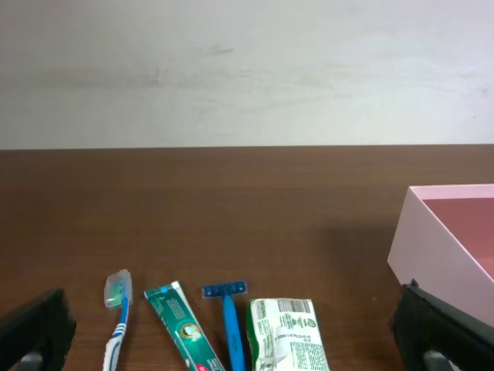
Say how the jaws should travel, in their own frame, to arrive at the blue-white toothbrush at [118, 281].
You'd move 11.0cm left, 14.8cm down and 17.3cm forward.
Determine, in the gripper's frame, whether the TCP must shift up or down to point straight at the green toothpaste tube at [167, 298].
Shift down.
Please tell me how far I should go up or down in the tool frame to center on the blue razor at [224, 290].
The gripper should go 15.1cm down.
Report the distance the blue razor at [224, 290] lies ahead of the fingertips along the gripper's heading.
That'd be 16.5cm.
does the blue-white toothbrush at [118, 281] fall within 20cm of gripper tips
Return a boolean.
False
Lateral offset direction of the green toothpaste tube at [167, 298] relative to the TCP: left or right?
That's left.
